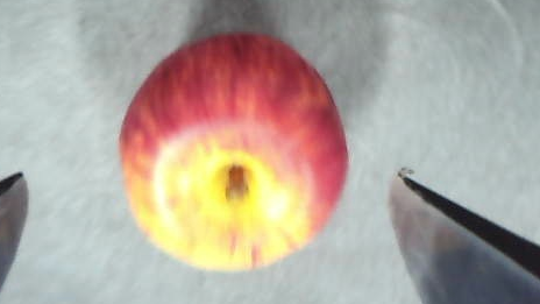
Find the left/right offset of the apple located at <235, 154> relative to the tips of the gripper. Give it in millimetres.
Answer: right 6 mm
Camera distance of the apple located at <235, 154>, in millimetres?
Answer: ~151 mm
